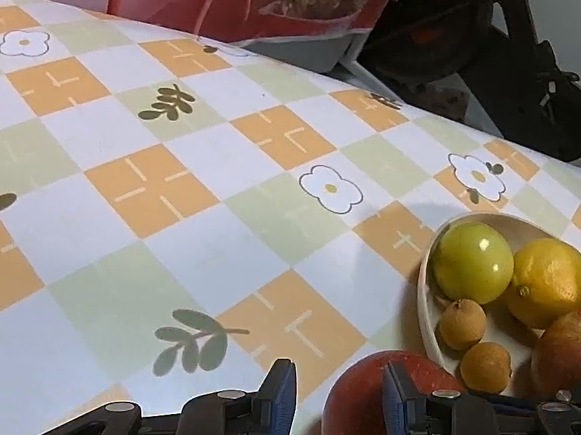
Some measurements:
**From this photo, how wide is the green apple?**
Roughly 1.8 inches.

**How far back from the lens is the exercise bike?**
Roughly 50.7 inches.

